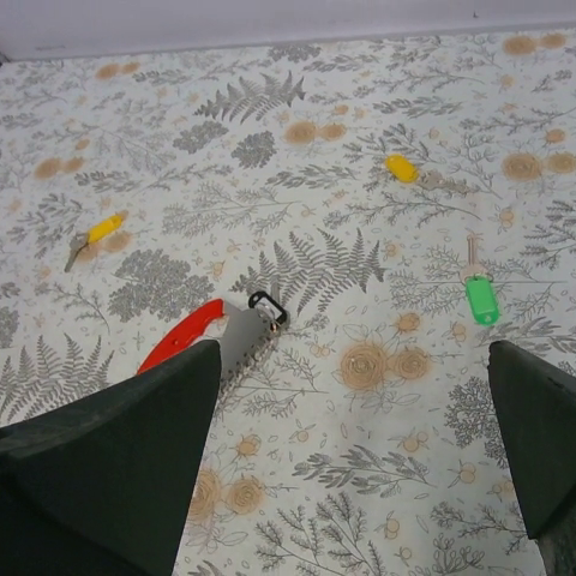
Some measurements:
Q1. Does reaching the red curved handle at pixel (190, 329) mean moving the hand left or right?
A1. Left.

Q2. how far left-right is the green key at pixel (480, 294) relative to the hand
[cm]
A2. 11.0 centimetres right.

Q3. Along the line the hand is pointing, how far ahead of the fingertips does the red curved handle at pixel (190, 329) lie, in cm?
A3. Approximately 18.2 centimetres.

